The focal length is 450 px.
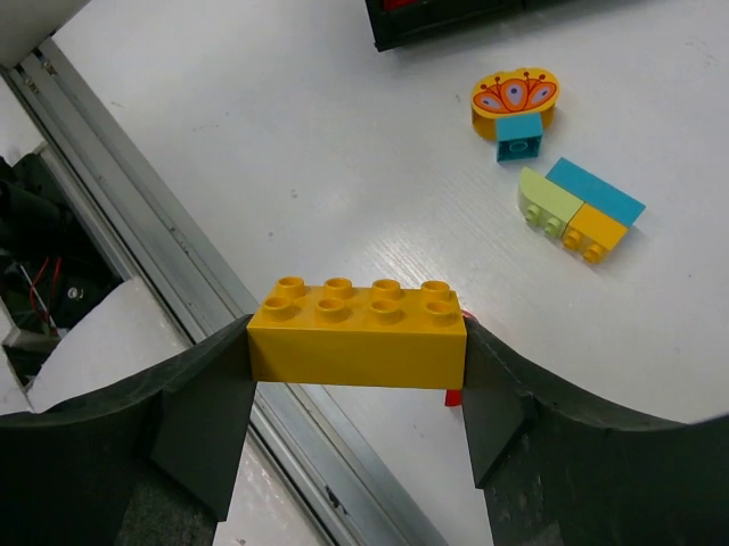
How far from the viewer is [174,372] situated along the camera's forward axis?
9.4 centimetres

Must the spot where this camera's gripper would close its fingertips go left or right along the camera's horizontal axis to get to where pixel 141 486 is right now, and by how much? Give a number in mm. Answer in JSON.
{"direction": "left", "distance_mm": 32}

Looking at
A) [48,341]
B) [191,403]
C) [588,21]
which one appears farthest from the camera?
[48,341]

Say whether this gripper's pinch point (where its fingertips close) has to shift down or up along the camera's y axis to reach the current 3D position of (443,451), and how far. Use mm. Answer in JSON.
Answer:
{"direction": "down", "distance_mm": 105}

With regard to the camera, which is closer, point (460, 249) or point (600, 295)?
point (600, 295)

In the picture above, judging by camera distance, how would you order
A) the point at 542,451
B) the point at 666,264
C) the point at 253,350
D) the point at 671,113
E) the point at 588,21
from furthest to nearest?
1. the point at 588,21
2. the point at 671,113
3. the point at 666,264
4. the point at 253,350
5. the point at 542,451

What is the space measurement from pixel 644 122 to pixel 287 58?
316 mm

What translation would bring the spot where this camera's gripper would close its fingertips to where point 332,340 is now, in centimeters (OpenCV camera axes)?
(-0.6, 0.1, -2.2)

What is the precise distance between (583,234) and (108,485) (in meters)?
0.293

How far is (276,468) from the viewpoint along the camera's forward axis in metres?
0.332

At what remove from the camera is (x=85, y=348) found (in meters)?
0.387

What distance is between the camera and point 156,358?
1.205 feet

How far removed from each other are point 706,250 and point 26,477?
36.4cm

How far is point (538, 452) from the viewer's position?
0.073 metres

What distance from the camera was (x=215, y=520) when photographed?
0.106m

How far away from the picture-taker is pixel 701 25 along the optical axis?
1.120ft

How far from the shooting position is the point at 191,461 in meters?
0.092

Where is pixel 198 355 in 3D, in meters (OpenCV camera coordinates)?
(-0.042, 0.020, 0.105)

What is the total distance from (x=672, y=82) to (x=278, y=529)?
1.432 ft

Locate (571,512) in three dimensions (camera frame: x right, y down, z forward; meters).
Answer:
(0.029, 0.036, 0.065)

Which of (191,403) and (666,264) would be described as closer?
(191,403)

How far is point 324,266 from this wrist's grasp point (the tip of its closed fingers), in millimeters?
216

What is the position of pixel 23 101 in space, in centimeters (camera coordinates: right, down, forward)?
(-40.3, -19.3, 50.8)

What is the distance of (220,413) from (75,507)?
0.158ft

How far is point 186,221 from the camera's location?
1.342 ft

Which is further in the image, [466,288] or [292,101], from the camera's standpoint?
[292,101]

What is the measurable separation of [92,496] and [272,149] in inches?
14.73
